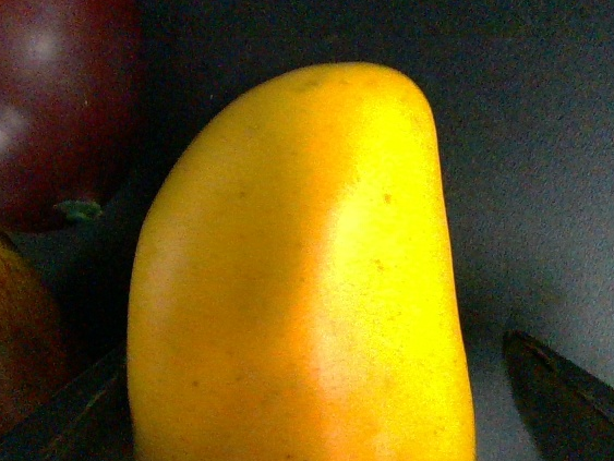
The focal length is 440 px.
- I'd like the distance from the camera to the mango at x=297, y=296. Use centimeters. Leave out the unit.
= 6.0
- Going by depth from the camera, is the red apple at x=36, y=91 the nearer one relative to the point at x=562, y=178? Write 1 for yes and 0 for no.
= 1
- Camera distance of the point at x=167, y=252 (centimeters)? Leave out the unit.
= 6.5
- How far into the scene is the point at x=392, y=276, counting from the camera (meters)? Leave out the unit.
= 0.065
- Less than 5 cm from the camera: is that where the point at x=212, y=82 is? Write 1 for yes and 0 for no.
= 0
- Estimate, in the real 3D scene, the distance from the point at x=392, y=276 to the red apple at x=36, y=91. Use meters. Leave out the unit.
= 0.064
